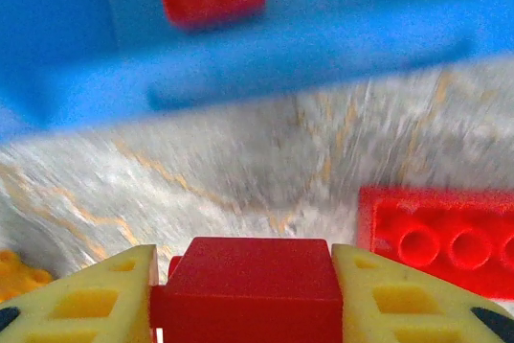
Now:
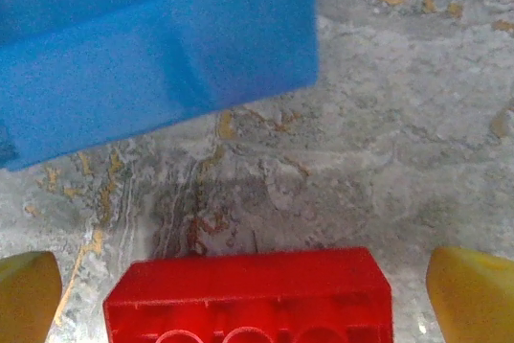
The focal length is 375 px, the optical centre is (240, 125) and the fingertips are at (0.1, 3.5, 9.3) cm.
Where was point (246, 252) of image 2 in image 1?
[441, 189]
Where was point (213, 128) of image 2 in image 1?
[431, 94]
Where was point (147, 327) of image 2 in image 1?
[394, 226]
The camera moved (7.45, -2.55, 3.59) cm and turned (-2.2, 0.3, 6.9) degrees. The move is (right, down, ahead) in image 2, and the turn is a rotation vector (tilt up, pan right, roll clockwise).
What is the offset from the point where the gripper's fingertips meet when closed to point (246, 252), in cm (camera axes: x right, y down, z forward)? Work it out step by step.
Same point in image 1: (441, 189)
Lens distortion: small
Corrected for the turn = (441, 189) rotated by (2.2, -0.3, -6.9) degrees = (443, 150)
Parallax in x = 443 - 246 = 197 px
Pixels from centre = 443 - 240 = 203 px
Depth = (focal length * move right - pixels from centre * move ahead) / parallax = (375 * 7.45 - 203 * 3.59) / 197 = (2793.75 - 728.77) / 197 = 2064.98 / 197 = 10.5 cm
Right of the camera = (x - centre x) * depth / focal length = (246 - 240) * 10.5 / 375 = 0.2 cm
Down from the camera = (y - centre y) * depth / focal length = (252 - 125) * 10.5 / 375 = 3.6 cm
From the fingertips = (right, down, depth) - fingertips = (0.2, 3.6, 10.5) - (0.1, 3.5, 9.3) = (0.1, 0.1, 1.2) cm
Would the fingertips close on that exact spot? maybe
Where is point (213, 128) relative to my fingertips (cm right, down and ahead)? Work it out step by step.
Same point in image 1: (431, 94)
Lens distortion: small
Corrected for the turn = (431, 94) rotated by (2.2, -0.3, -6.9) degrees = (424, 57)
Parallax in x = 424 - 213 = 211 px
Pixels from centre = 424 - 240 = 184 px
Depth = (focal length * move right - pixels from centre * move ahead) / parallax = (375 * 7.45 - 184 * 3.59) / 211 = (2793.75 - 660.56) / 211 = 2133.19 / 211 = 10.1 cm
Right of the camera = (x - centre x) * depth / focal length = (213 - 240) * 10.1 / 375 = -0.7 cm
Down from the camera = (y - centre y) * depth / focal length = (128 - 125) * 10.1 / 375 = 0.1 cm
From the fingertips = (right, down, depth) - fingertips = (-0.7, 0.1, 10.1) - (0.1, 3.5, 9.3) = (-0.8, -3.4, 0.8) cm
Would the fingertips close on that exact spot? no
